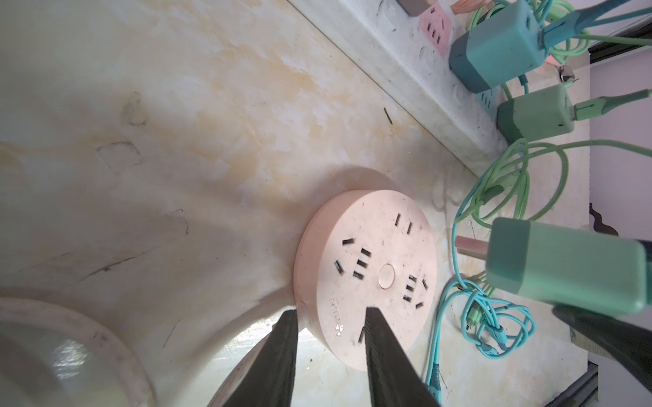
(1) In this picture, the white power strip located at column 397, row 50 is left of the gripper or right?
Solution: right
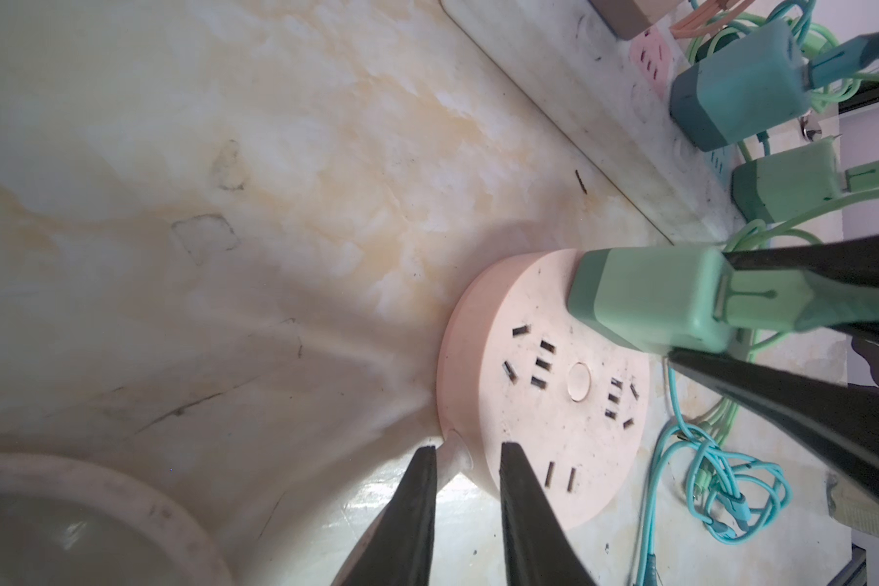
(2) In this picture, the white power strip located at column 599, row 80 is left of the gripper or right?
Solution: right
